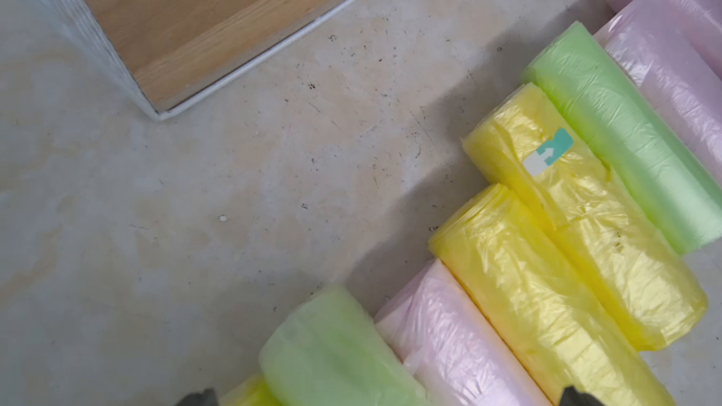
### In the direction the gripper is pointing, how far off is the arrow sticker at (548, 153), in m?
The arrow sticker at (548, 153) is 0.109 m ahead.

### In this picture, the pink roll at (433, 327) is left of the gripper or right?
Pretty sure it's right.

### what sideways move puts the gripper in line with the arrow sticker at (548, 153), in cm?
8.3 cm right, roughly.

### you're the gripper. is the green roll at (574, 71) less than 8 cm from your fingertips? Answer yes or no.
No

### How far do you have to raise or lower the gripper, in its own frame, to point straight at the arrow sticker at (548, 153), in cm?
It's 2.2 cm up.

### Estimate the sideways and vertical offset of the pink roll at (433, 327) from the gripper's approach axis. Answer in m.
It's 0.025 m right and 0.040 m down.

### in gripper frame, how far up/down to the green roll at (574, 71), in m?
It's 0.052 m up.

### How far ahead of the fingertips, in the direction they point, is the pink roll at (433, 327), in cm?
6.4 cm from the fingertips.

